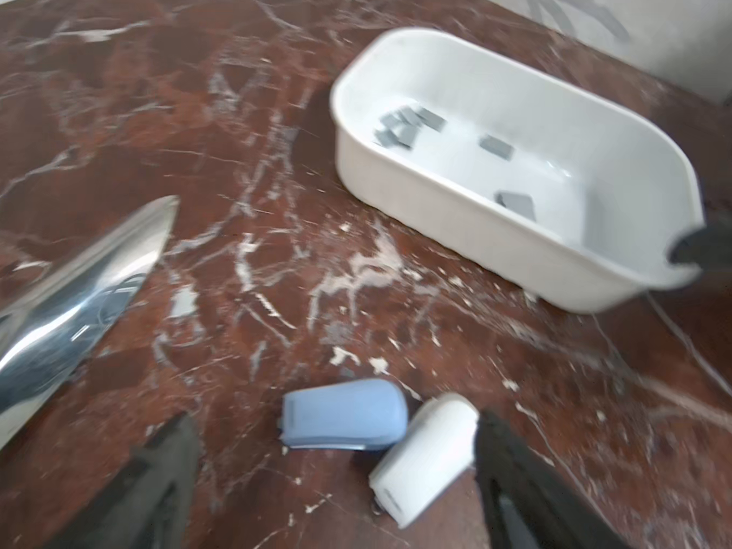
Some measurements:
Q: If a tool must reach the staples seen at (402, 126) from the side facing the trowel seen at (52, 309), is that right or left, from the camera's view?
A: left
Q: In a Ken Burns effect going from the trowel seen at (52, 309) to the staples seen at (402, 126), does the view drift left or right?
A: right
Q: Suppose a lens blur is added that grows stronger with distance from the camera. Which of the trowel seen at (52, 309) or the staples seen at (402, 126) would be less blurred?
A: the trowel
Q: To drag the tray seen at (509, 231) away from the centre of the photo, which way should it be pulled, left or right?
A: right
